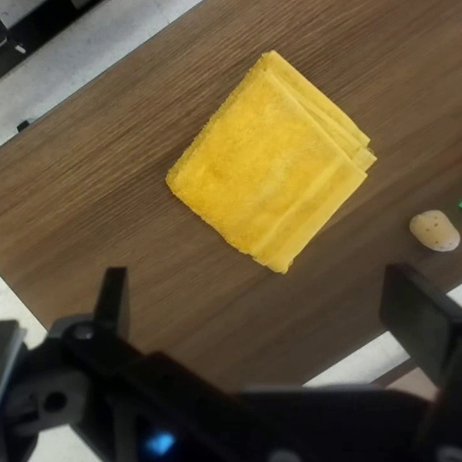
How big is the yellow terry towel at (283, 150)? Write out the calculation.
Actual span ≈ 18.1 cm
Endpoints: (217, 230), (328, 99)
Apparent span = √((328 − 217)² + (230 − 99)²) = 172 px
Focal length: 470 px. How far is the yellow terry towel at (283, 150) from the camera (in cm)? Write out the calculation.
Distance = focal length × actual span / apparent span = 470 × 18.1 / 172 = 49.5 cm
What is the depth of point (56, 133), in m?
0.490
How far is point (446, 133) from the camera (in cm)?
52.5
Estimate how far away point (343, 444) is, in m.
0.077
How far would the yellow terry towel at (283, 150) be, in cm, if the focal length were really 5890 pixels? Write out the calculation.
Distance = focal length × actual span / apparent span = 5890 × 18.1 / 172 = 619.8 cm
